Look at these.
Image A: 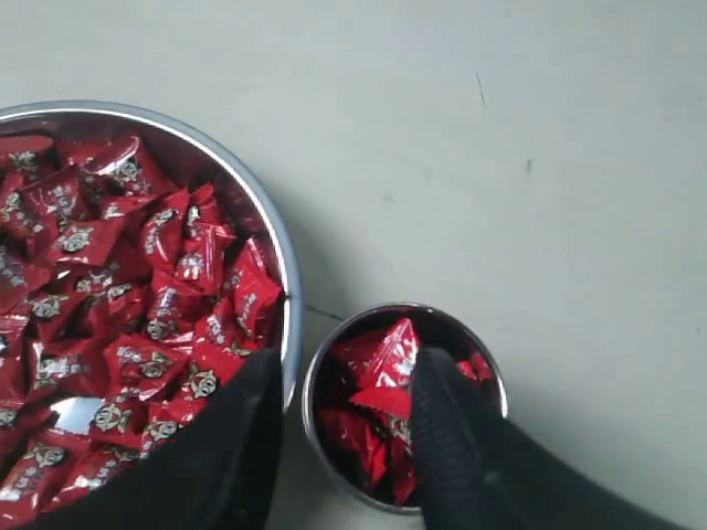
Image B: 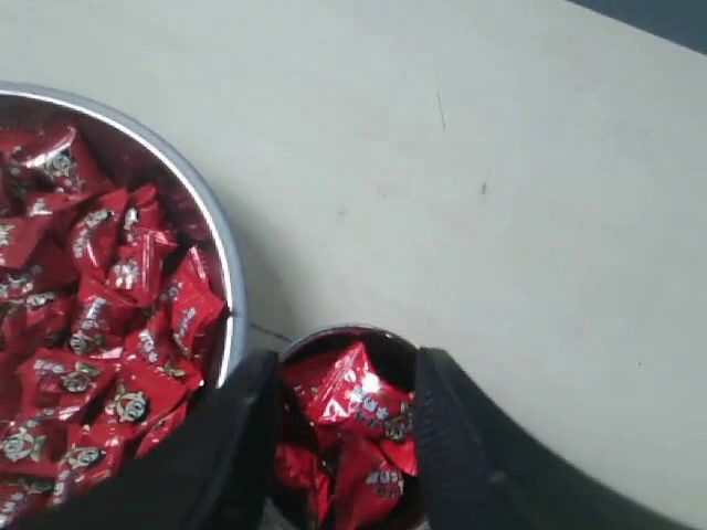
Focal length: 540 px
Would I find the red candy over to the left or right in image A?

left

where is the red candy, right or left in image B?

left

